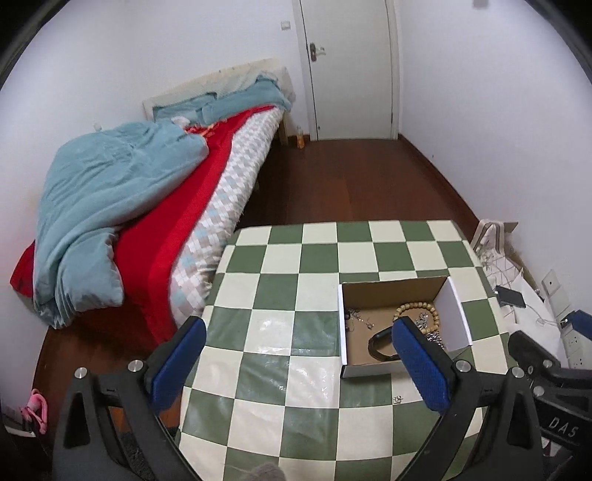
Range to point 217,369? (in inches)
Somewhere near 12.1 in.
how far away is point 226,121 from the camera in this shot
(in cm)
Approximately 133.4 cm.
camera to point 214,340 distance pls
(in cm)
34.4 cm.
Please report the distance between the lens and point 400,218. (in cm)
Roughly 117.0 cm.
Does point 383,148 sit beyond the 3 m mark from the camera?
No.
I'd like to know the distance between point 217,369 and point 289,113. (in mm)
About 2230 mm, straight-line.
